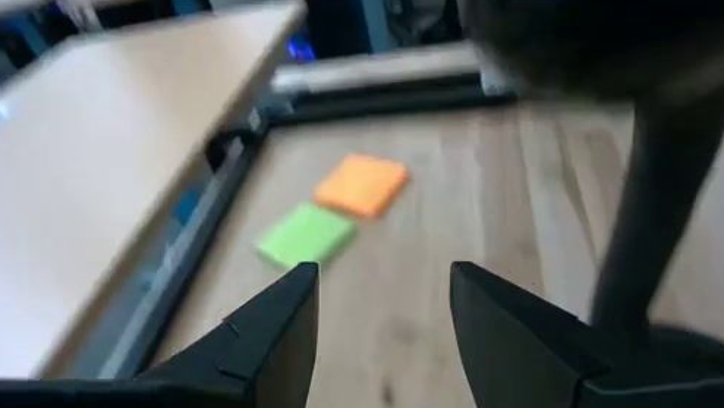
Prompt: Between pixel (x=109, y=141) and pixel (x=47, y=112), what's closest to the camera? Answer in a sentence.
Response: Pixel (x=109, y=141) is closer.

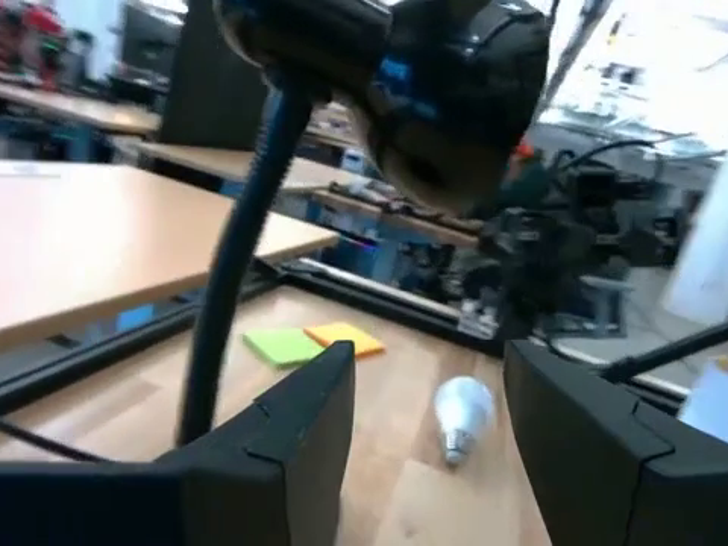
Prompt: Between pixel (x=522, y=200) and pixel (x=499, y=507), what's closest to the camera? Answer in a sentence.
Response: Pixel (x=499, y=507) is closer.

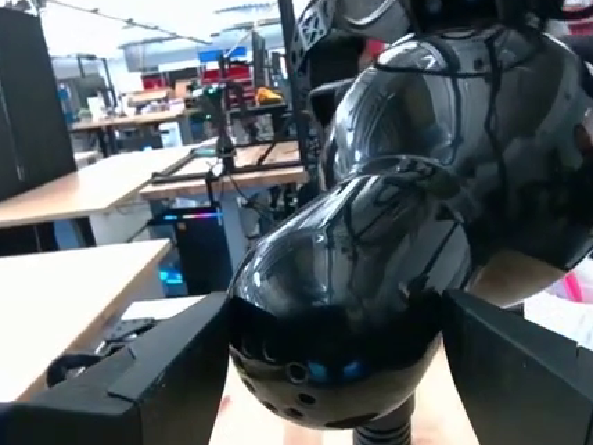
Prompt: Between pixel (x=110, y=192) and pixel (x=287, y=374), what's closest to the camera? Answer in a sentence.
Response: Pixel (x=287, y=374) is closer.

